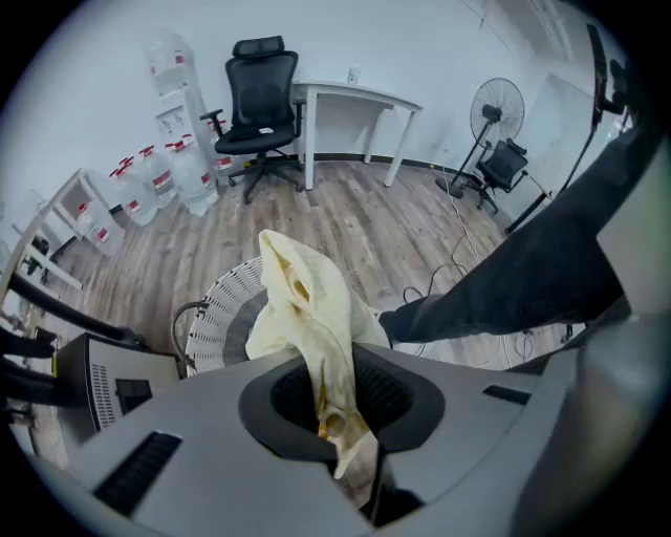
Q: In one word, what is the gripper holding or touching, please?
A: Cloth
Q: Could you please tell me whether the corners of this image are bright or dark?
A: The corners are dark, as the wide-angle view has heavy black vignetting around its edges.
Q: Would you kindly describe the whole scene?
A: A gripper is at a pale yellow cloth above a round, slatted white container in a room with a wood-look floor. Behind it are a black office chair, a white table, a standing fan and several large clear water bottles with red caps. A person's dark-clothed limb reaches in from the right.
Q: Please determine how far apart the basket at (x=225, y=308) and the point at (x=452, y=241) are. Report lengths in millimeters.
A: Roughly 1487 millimeters in a straight line.
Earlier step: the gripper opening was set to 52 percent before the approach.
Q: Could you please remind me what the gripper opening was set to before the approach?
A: The gripper opening was set to 52 percent.
Q: In terms of distance from the camera, does the point at (x=271, y=193) exceed the basket at (x=225, y=308)?
A: Yes.
